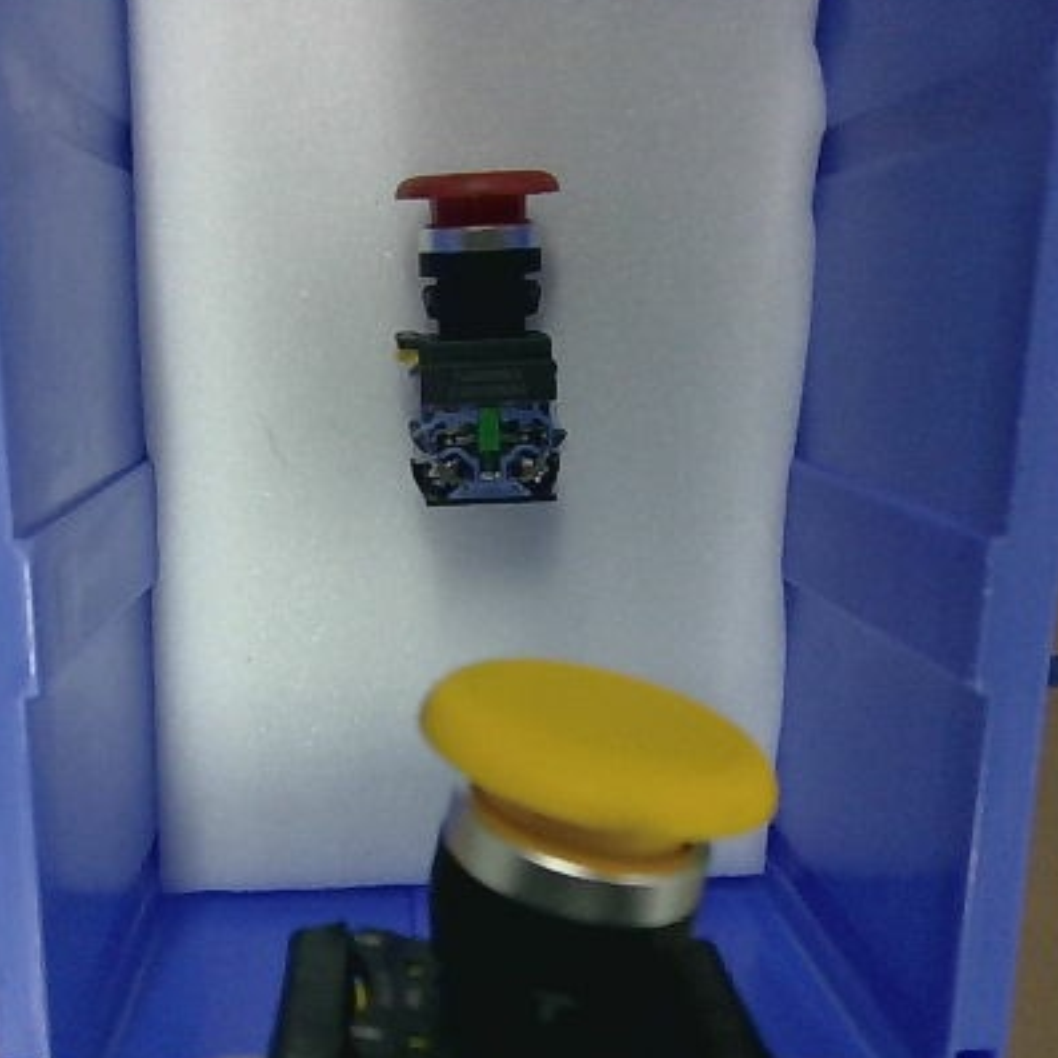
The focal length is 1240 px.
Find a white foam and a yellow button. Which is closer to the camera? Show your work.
White foam: at (321, 57), depth ≈ 30.6 cm
Yellow button: at (598, 750), depth ≈ 14.8 cm
Compare the depths: 14.8 < 30.6
Closer: yellow button
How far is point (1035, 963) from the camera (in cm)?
39.8
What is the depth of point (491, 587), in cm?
33.6
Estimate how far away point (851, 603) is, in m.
0.289
